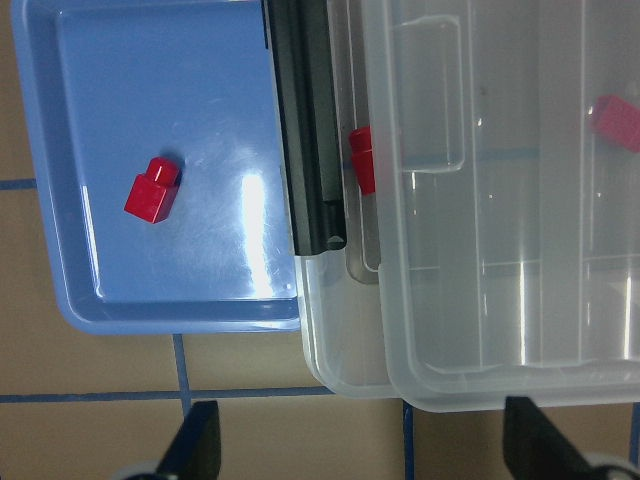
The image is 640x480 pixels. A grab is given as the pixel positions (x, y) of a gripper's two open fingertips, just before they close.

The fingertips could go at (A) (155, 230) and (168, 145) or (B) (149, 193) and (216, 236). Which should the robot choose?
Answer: A

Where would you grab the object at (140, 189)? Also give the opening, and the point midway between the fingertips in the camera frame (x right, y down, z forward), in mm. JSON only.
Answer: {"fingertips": [[133, 176], [185, 198]], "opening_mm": 54, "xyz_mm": [-156, -52, 444]}

